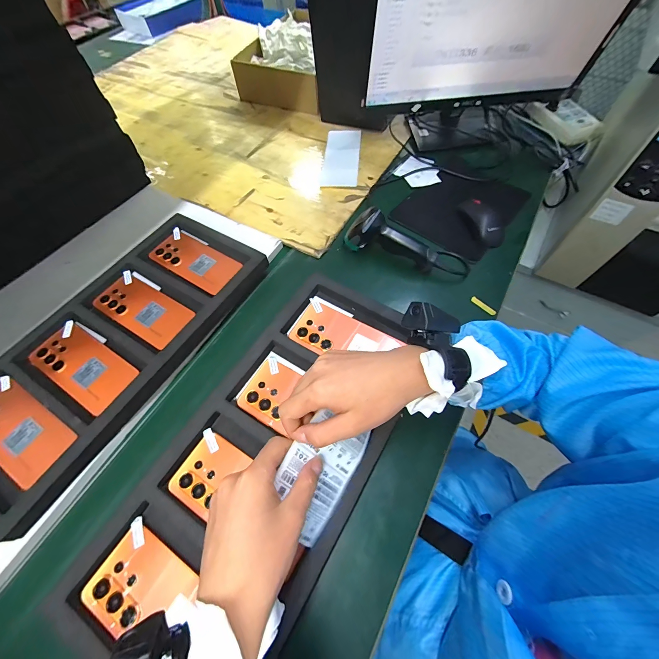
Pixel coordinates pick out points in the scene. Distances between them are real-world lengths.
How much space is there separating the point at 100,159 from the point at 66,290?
263 mm

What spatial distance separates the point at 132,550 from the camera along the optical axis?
322 mm

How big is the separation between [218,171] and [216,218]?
0.173m

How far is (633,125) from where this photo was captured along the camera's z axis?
1.809ft

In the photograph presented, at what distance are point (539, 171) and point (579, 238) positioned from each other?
191mm

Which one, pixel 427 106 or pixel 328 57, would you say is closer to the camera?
pixel 328 57

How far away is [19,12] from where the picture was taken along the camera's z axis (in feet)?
1.394

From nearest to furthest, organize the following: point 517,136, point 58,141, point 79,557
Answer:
point 79,557 → point 58,141 → point 517,136

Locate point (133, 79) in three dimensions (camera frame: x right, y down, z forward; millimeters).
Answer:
(-620, -792, 950)

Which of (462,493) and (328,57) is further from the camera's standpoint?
(328,57)

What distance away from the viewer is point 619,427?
10.68 inches

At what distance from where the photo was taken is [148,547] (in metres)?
0.323

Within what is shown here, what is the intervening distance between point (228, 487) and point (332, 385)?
121 millimetres

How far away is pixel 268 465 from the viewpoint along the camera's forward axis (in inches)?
10.15

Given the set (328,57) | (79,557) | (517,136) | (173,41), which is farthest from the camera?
(173,41)

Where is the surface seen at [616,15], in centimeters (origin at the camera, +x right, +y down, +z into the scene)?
(55.0, -60.2, 57.6)

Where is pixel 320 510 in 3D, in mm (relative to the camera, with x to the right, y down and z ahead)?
(-9, 182, 302)

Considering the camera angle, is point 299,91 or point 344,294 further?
point 299,91

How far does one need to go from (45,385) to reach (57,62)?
0.504 meters

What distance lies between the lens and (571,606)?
21.1 cm

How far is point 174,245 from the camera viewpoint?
55.4cm

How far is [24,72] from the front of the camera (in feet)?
1.505

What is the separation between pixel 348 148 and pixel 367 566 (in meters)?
0.812
